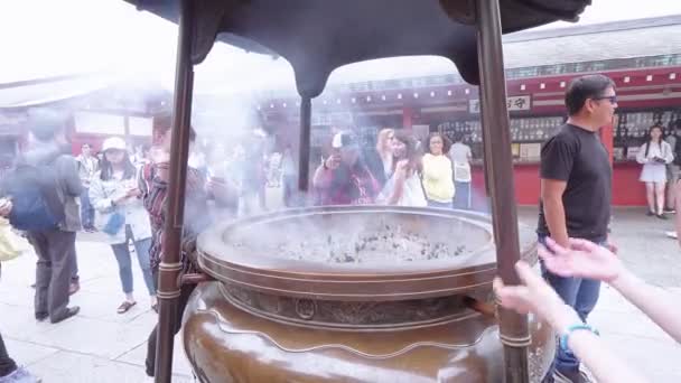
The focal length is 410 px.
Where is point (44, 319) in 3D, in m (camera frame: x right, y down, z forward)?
(-2.81, 1.22, 3.88)

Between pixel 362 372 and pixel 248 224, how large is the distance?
1338mm

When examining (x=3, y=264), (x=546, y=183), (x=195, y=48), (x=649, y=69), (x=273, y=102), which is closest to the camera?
(x=195, y=48)

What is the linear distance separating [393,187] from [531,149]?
20.6 ft

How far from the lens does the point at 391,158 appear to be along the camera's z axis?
5027 mm

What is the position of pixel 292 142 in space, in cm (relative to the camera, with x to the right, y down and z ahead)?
(-123, -126, 1053)

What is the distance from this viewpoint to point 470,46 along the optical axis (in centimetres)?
229

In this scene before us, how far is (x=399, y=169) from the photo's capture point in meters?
4.38

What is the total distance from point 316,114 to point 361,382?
9961 mm

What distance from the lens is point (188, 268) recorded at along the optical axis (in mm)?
2330

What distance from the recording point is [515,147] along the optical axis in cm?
948

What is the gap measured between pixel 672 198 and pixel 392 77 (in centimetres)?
616

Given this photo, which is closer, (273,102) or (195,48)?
(195,48)

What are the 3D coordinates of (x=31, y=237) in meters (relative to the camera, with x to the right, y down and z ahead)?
(-2.91, 0.44, 3.85)

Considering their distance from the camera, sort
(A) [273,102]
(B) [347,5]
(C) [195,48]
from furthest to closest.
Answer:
(A) [273,102] → (B) [347,5] → (C) [195,48]

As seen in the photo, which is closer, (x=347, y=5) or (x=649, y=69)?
(x=347, y=5)

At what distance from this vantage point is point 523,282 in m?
1.10

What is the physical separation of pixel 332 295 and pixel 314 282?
0.21ft

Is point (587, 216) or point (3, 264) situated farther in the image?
point (3, 264)

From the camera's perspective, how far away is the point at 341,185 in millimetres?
3979

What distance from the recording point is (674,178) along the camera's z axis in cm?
801

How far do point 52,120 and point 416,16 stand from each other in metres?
3.40

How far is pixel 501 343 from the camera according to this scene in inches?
50.7
